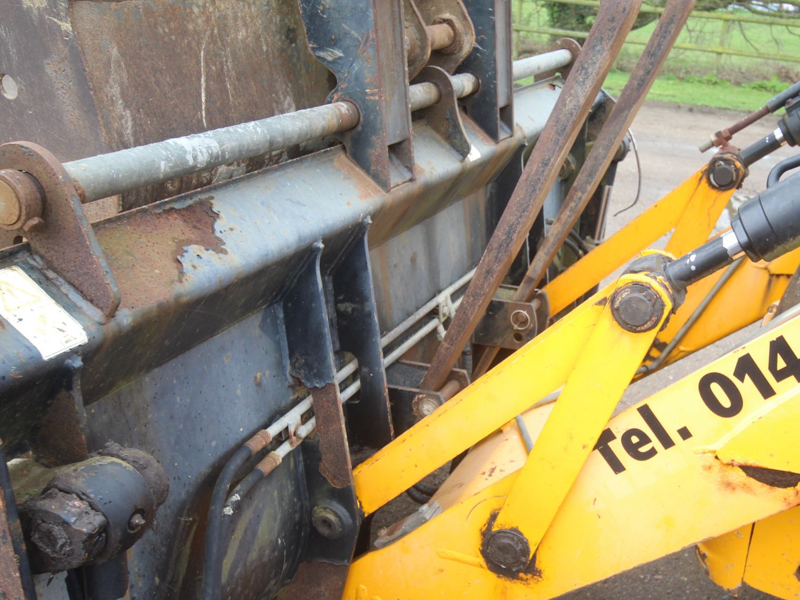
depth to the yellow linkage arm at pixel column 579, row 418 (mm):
1969
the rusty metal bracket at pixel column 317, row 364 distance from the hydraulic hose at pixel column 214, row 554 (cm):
35
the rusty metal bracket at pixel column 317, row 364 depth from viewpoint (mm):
2113
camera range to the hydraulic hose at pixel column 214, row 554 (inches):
76
